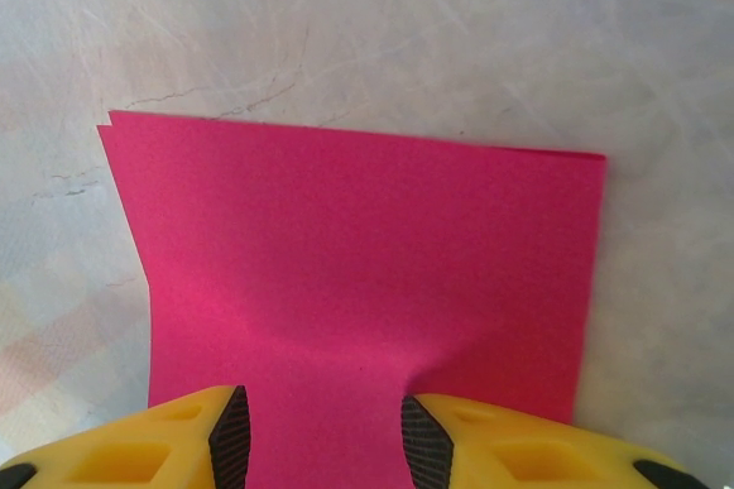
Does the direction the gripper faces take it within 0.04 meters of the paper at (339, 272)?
yep
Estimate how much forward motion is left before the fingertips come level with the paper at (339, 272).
0.2 inches
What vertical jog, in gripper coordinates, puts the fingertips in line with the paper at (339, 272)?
1.1 inches up
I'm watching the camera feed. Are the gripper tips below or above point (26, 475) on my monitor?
above
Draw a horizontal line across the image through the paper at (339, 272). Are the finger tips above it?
nope
